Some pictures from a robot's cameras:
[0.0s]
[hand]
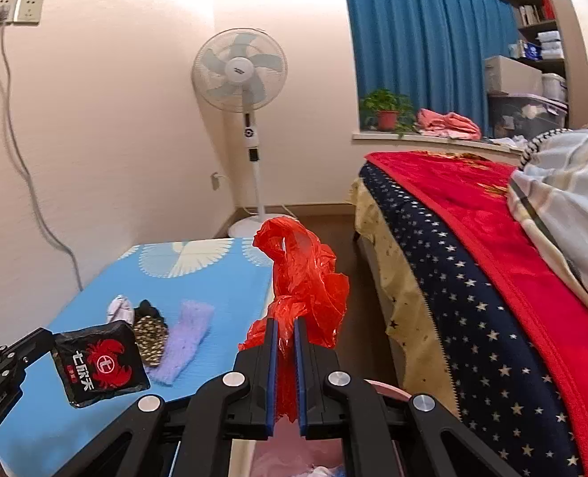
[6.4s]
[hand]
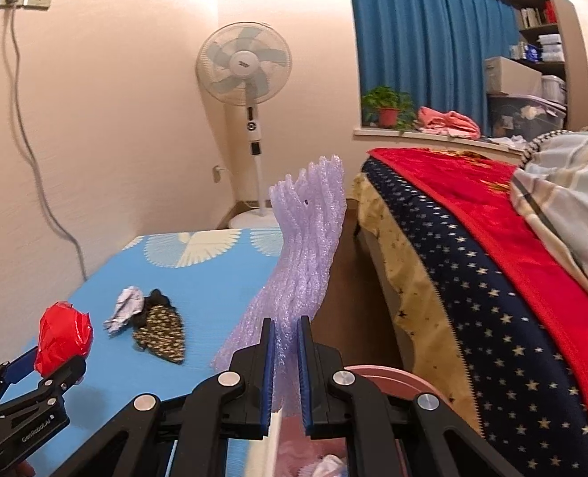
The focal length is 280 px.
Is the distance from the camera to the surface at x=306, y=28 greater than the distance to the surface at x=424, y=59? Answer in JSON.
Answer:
{"answer": false}
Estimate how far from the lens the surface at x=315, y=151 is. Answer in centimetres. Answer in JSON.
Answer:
{"answer_cm": 155.1}
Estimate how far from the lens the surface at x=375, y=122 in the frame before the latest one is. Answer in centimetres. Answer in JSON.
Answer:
{"answer_cm": 166.0}
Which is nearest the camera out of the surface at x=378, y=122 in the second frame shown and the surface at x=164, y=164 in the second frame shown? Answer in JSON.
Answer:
{"answer": "surface at x=164, y=164 in the second frame shown"}
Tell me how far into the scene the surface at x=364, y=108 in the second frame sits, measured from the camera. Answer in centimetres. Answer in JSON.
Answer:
{"answer_cm": 162.1}
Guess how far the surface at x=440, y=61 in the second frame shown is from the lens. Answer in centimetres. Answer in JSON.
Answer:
{"answer_cm": 168.5}
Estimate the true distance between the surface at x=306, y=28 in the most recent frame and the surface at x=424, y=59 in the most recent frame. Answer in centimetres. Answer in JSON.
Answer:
{"answer_cm": 116.1}
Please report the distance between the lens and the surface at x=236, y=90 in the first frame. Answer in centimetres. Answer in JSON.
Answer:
{"answer_cm": 114.9}
